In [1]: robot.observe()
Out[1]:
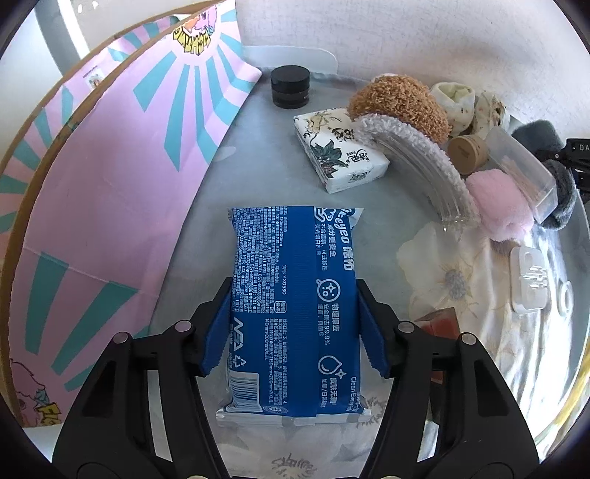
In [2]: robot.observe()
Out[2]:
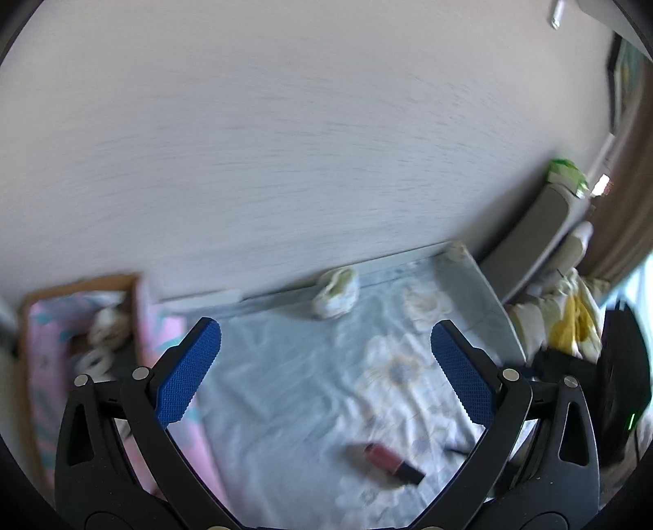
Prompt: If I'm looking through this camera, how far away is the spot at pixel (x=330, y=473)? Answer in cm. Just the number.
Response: 23.7

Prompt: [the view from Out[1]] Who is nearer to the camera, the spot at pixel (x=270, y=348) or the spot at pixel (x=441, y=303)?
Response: spot at pixel (x=270, y=348)

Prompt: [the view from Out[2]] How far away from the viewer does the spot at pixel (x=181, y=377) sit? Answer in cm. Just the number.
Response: 7.2

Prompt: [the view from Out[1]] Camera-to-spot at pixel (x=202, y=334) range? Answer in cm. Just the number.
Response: 7.5

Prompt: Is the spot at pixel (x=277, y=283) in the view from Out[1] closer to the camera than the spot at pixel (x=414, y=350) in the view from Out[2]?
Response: Yes

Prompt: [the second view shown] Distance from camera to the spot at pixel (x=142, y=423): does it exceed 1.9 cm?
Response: Yes

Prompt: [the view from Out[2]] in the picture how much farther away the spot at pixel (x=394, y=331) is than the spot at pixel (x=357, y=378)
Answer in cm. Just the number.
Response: 6.7

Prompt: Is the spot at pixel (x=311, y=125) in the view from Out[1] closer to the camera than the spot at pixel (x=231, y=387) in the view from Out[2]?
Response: Yes

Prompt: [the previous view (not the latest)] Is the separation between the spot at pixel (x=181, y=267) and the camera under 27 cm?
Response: Yes

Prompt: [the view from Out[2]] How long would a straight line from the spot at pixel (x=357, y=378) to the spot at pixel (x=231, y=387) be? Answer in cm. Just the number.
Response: 17.6

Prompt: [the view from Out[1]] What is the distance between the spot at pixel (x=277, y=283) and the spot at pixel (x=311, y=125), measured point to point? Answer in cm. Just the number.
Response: 12.7

